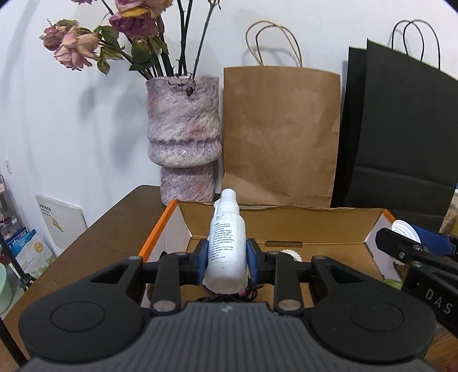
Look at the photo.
Question: Suppose I rotate this shot 90° counterclockwise to make it portrait. Will the small white bottle at (227, 249) sit lower or higher in the frame than the lid?
Answer: lower

Question: Suppose the small white bottle at (227, 249) and the lid trade spots. Would the small white bottle at (227, 249) then be the one farther right in the image?
Answer: yes

